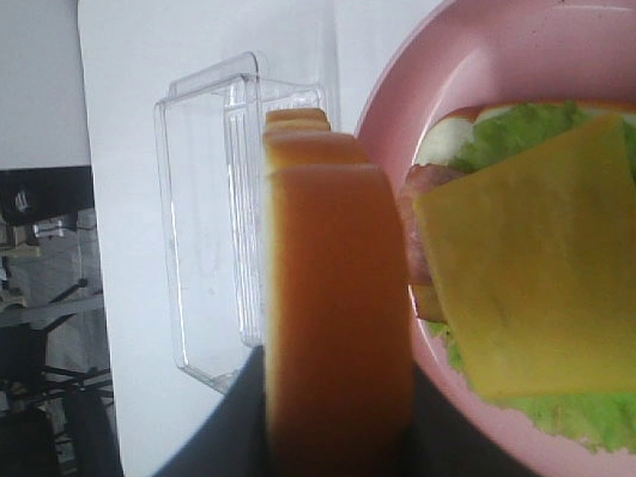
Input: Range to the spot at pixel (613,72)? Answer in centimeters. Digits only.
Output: 20.0
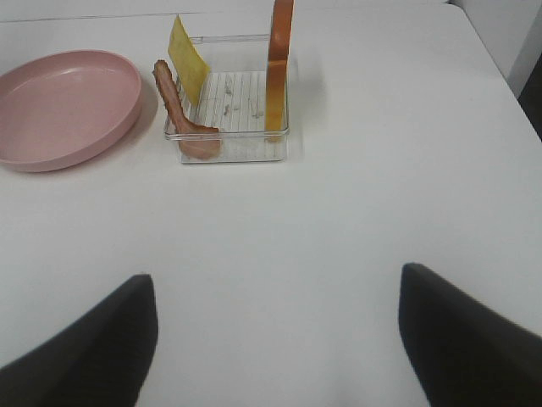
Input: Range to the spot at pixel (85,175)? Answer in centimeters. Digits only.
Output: 47.8
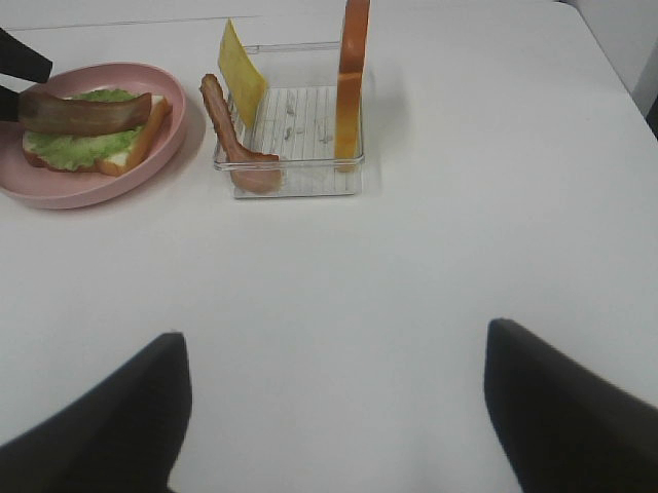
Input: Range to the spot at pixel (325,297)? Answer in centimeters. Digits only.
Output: 40.6
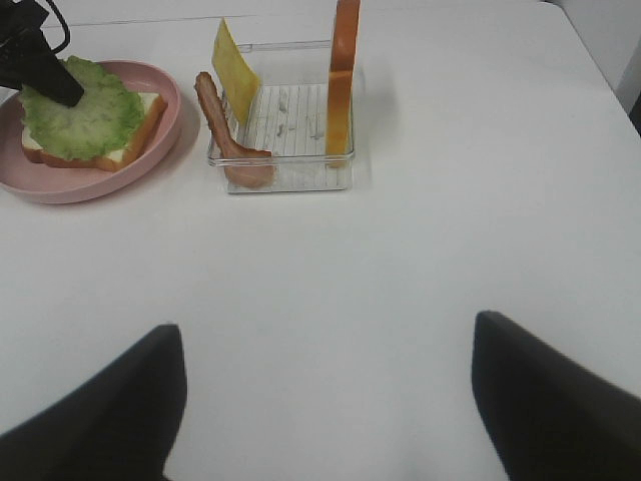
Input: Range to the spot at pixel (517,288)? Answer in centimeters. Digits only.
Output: 39.6
